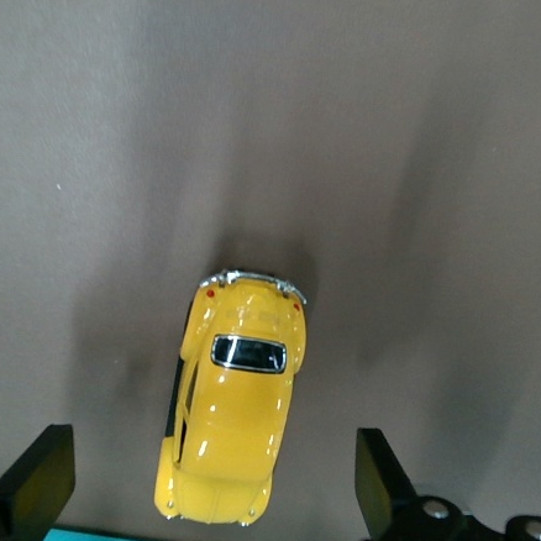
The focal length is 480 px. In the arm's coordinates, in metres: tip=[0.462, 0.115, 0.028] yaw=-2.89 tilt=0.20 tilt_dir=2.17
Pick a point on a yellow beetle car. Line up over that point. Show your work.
Yellow beetle car: pixel (234, 405)
Spot straight below the gripper: (216, 429)
Error right in the image ~ 0.006 m
Error up in the image ~ 0.009 m
Image right, in the arm's axes = (cos(yaw), sin(yaw)) = (cos(-2.89), sin(-2.89)) = (-0.969, -0.249)
Image up, in the arm's axes = (-sin(yaw), cos(yaw)) = (0.249, -0.969)
Move = error right * image right + error up * image up = 0.006 * (-0.969, -0.249) + 0.009 * (0.249, -0.969) = (-0.004, -0.010) m
Target = tip + move = (0.462, 0.115) + (-0.004, -0.010) = (0.458, 0.105) m
Length of the move = sqrt((-0.004)**2 + (-0.010)**2) = 0.011 m
Lined up before the move (within 0.02 m)? 0.011 < 0.02, so yes
